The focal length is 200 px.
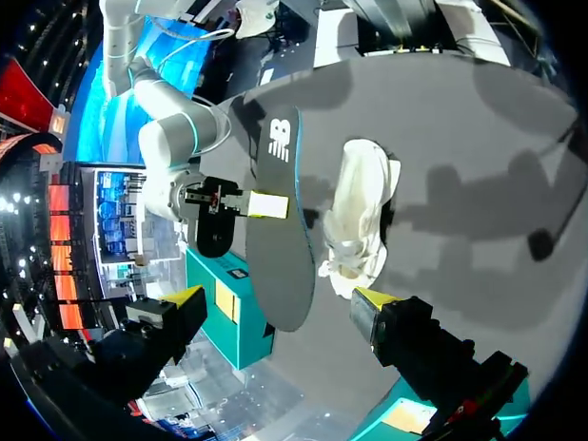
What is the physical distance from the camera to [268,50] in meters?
1.629

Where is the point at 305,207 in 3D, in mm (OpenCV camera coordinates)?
(28, -31, 481)

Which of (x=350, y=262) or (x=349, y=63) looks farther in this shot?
(x=349, y=63)

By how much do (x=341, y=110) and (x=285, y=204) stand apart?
12.97 inches

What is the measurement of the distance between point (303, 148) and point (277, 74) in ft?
5.405

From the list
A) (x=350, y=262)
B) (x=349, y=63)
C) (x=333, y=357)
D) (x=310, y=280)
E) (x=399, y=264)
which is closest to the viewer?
(x=310, y=280)

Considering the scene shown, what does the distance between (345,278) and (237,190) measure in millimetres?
233

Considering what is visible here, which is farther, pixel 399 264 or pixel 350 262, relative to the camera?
pixel 399 264

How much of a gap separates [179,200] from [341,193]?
0.845 feet

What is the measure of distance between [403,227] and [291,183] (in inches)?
9.78

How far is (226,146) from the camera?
2.333 feet

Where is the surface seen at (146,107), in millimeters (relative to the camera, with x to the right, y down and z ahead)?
(-367, -282, 342)

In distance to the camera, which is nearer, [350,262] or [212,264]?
[350,262]

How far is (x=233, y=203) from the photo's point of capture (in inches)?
8.71

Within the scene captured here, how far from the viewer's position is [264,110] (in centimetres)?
56.6

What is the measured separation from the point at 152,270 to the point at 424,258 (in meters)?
6.243

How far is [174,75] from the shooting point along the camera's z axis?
4.999ft

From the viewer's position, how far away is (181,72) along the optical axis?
1560mm

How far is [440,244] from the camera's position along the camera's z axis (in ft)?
0.937

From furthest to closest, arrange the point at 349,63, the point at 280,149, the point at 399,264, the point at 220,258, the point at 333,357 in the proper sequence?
1. the point at 220,258
2. the point at 333,357
3. the point at 349,63
4. the point at 399,264
5. the point at 280,149

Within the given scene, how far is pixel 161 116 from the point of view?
334 mm

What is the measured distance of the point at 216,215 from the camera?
0.261 meters

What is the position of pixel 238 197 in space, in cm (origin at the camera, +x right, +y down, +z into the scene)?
(-6.2, -2.6, 21.7)
